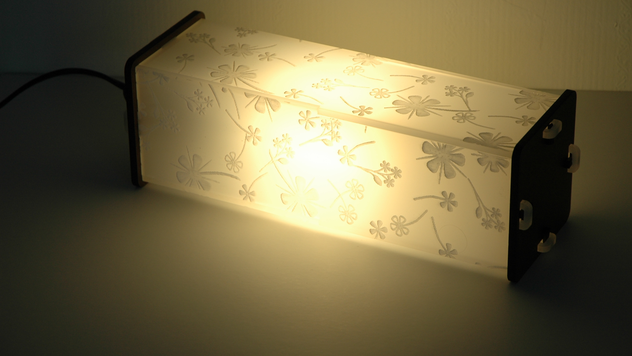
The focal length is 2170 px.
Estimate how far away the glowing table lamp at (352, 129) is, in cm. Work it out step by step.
Endpoints: (124, 94), (572, 192)
Physical size ≈ 33.1 cm
Size in pixels = √((572 - 124)² + (192 - 94)²) = 459 px
Distance = focal length × physical size / size in pixels = 2170 × 33.1 / 459 = 156.5 cm
